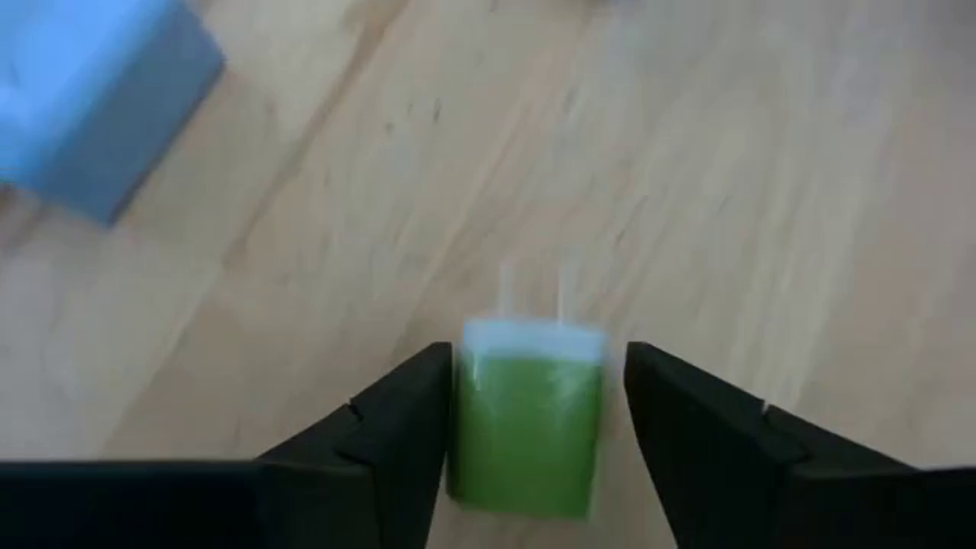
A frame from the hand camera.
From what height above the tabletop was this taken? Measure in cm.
The camera is 12.0 centimetres above the tabletop.
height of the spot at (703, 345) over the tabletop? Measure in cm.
Relative to the tabletop, the height of the spot at (703, 345) is 0.0 centimetres.
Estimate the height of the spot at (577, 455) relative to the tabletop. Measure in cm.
The spot at (577, 455) is 2.0 centimetres above the tabletop.
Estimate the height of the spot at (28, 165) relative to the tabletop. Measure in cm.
Measured up from the tabletop, the spot at (28, 165) is at 2.6 centimetres.
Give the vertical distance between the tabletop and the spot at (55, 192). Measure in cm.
The spot at (55, 192) is 1.9 centimetres above the tabletop.
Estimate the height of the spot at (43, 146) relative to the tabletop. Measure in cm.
Relative to the tabletop, the height of the spot at (43, 146) is 2.6 centimetres.
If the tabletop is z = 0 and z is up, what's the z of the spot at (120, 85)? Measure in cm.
The spot at (120, 85) is 2.2 centimetres above the tabletop.
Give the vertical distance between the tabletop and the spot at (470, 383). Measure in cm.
Relative to the tabletop, the height of the spot at (470, 383) is 2.2 centimetres.
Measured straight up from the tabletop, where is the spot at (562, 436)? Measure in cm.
Measured up from the tabletop, the spot at (562, 436) is at 2.2 centimetres.
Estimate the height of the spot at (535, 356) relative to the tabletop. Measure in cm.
Measured up from the tabletop, the spot at (535, 356) is at 2.5 centimetres.
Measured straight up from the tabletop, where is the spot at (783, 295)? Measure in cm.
Measured up from the tabletop, the spot at (783, 295) is at 0.0 centimetres.
